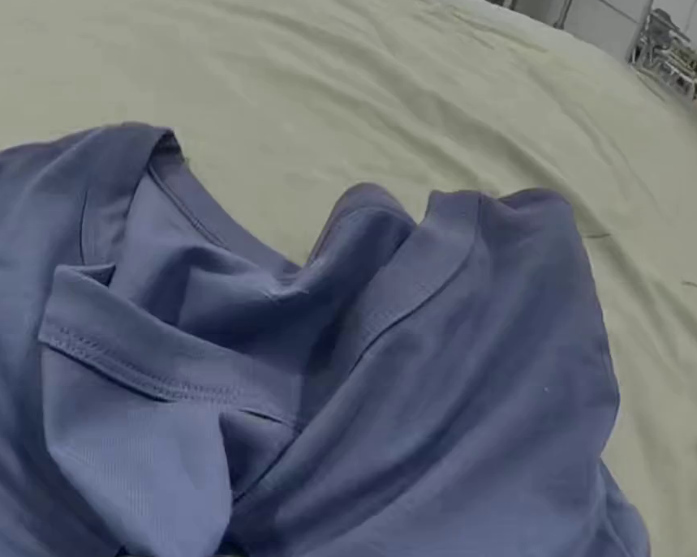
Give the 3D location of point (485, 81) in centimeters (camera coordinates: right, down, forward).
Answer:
(13.0, -16.9, 38.3)

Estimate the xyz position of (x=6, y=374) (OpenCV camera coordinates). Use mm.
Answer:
(-91, 25, 98)

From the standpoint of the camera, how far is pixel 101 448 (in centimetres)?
9.1

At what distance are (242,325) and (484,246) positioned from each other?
0.092 meters

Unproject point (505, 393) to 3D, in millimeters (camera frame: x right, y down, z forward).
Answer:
(51, 34, 140)

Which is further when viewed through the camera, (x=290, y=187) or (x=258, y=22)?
(x=258, y=22)

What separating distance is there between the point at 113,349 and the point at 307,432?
0.181 ft

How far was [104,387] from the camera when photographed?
0.102m

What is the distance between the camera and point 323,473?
10.9 cm

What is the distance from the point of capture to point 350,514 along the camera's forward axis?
10.7cm

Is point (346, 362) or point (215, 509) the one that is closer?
point (215, 509)

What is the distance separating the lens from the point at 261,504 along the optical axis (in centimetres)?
10.0

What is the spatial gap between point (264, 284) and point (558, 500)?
0.373 ft

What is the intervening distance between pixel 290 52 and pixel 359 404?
10.82 inches

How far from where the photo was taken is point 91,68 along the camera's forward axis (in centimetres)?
24.2

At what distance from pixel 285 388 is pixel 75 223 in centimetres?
9.1

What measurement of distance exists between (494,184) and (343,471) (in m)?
0.187

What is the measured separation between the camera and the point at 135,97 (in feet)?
0.728

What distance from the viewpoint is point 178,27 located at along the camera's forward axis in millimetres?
316

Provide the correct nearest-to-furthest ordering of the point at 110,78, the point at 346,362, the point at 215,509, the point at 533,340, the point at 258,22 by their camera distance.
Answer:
1. the point at 215,509
2. the point at 346,362
3. the point at 533,340
4. the point at 110,78
5. the point at 258,22

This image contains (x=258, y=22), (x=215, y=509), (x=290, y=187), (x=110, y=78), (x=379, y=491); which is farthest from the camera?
(x=258, y=22)

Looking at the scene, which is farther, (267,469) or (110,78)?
(110,78)

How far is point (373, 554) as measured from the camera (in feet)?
0.329
